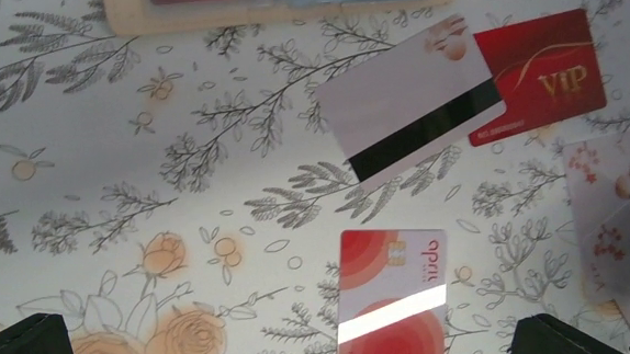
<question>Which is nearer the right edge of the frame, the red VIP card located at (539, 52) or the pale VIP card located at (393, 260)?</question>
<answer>the red VIP card</answer>
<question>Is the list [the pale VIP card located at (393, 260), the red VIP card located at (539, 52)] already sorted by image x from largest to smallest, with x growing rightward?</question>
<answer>no</answer>
